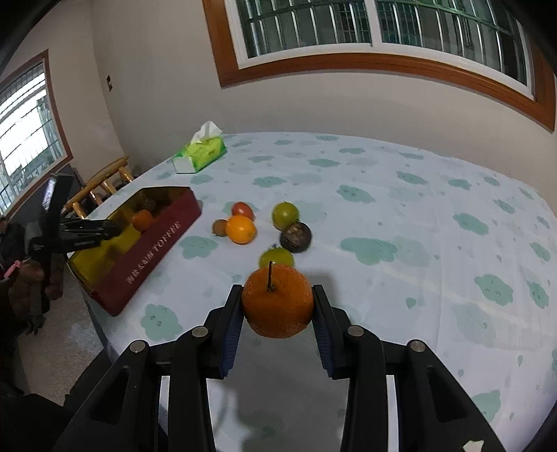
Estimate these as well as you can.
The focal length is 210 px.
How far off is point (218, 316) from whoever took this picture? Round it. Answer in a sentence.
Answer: The camera depth at point (218, 316) is 9cm.
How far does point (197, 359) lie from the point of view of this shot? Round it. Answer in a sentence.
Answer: Point (197, 359) sits 6cm from the camera.
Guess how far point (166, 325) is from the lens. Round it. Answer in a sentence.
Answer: From the look of it, point (166, 325) is 20cm from the camera.
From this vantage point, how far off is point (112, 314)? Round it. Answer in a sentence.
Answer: The range from the camera to point (112, 314) is 21cm.
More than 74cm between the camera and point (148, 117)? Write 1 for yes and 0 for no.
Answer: 1
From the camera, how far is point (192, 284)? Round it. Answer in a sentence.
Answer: Point (192, 284) sits 24cm from the camera.
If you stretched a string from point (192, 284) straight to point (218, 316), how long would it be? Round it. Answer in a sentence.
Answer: The distance of point (192, 284) from point (218, 316) is about 17cm.
